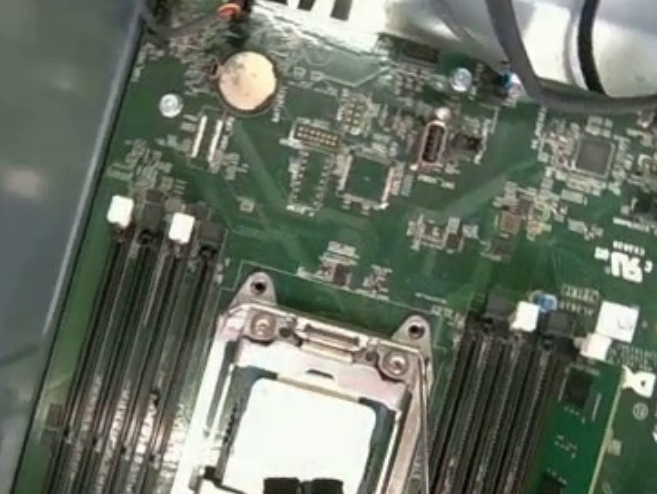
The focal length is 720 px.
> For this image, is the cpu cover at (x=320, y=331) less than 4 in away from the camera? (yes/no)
No.
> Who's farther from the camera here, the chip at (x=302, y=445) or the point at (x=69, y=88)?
The chip at (x=302, y=445) is the farther one.
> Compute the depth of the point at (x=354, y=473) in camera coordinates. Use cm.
Approximately 24.1 cm.
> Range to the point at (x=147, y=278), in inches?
Roughly 9.5 in.
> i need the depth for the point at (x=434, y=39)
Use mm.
That's 266 mm.
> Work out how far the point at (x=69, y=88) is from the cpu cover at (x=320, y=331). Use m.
That's roughly 0.111 m.
